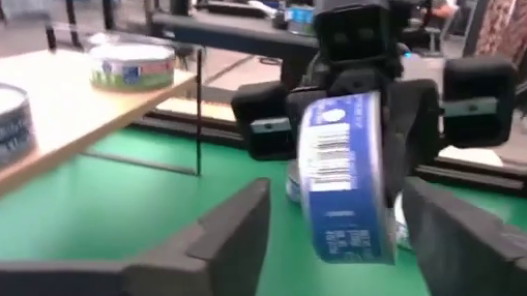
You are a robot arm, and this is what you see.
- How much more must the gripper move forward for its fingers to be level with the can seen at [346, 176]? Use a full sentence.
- The forward offset of the can seen at [346, 176] from the gripper's fingertips along the tool axis is 0.025m.
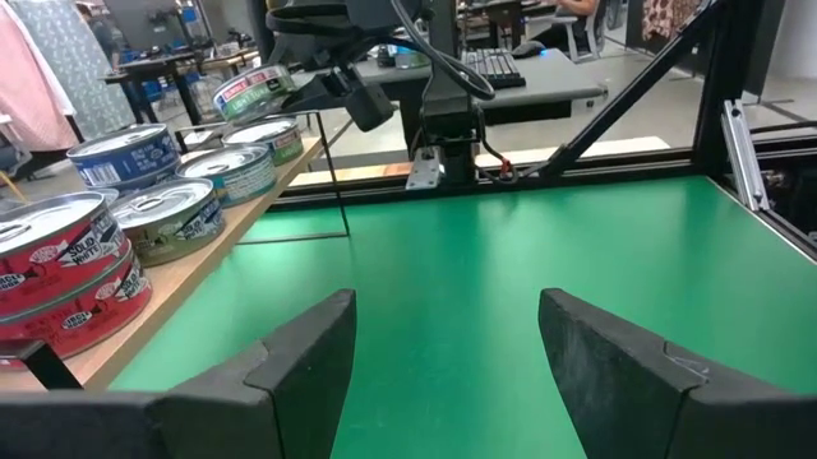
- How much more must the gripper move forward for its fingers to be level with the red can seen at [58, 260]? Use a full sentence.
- The forward offset of the red can seen at [58, 260] from the gripper's fingertips along the tool axis is 0.086m.
